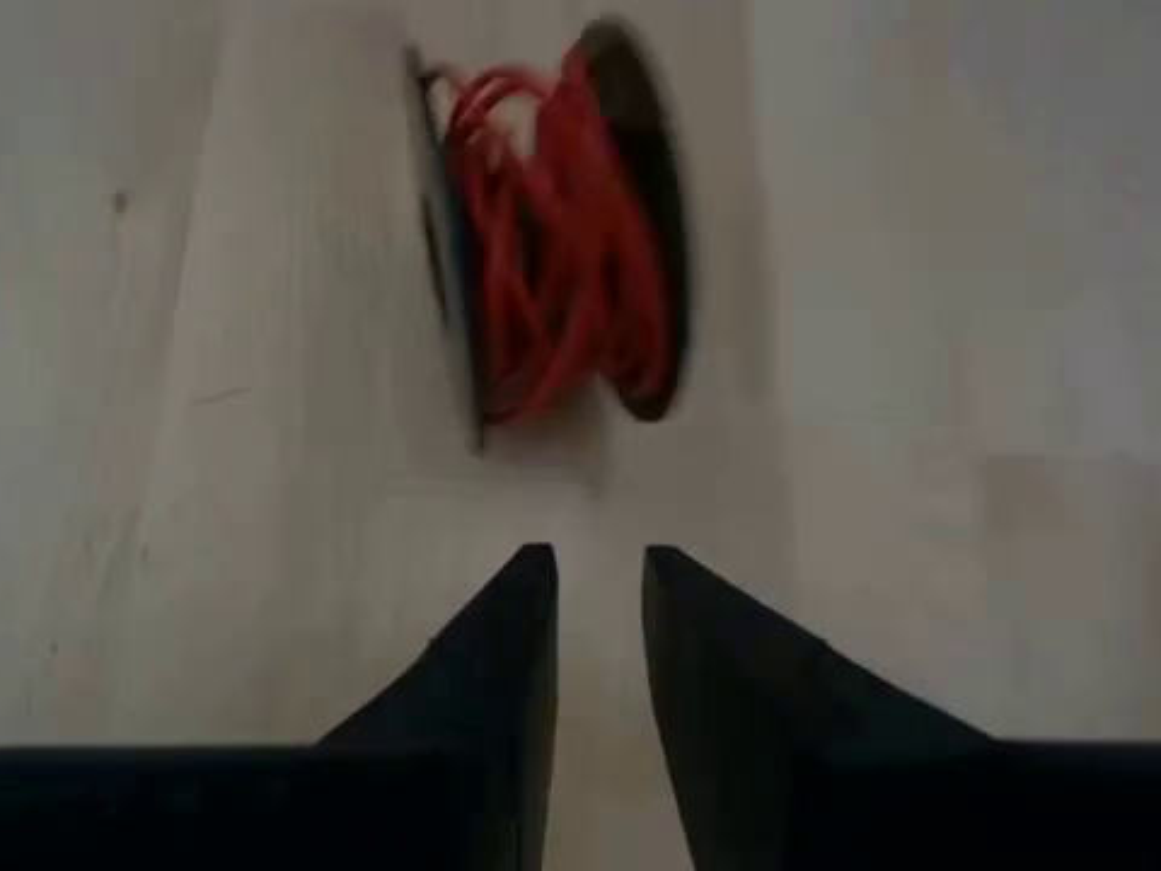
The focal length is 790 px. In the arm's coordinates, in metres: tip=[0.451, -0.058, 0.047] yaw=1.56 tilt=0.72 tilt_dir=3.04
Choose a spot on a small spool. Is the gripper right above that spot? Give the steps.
Small spool: pixel (632, 110)
Spot straight below the gripper: (563, 626)
Offset right in the image ≈ 0.007 m
Offset up in the image ≈ 0.078 m
Image right, in the arm's axes = (cos(yaw), sin(yaw)) = (cos(1.56), sin(1.56)) = (0.011, 1.000)
Image up, in the arm's axes = (-sin(yaw), cos(yaw)) = (-1.000, 0.011)
Move = offset right × image right + offset up × image up = 0.007 × (0.011, 1.000) + 0.078 × (-1.000, 0.011) = (-0.078, 0.008) m
Goal = tip + move = (0.451, -0.058) + (-0.078, 0.008) = (0.373, -0.050) m
Length of the move = √((-0.078)² + 0.008²) = 0.078 m
Lined up (within 0.02 m)? 0.078 ≥ 0.02, so no
